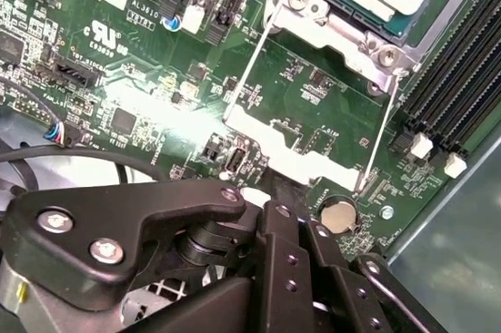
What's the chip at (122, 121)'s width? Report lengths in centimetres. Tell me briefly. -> About 1.1 cm across.
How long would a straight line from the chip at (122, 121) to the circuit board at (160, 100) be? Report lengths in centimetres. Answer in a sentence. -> That's roughly 2.3 cm.
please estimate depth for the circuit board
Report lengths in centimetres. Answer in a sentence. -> It's roughly 17.5 cm from the lens.
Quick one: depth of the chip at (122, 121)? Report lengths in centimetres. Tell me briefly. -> Roughly 18.1 cm from the viewpoint.
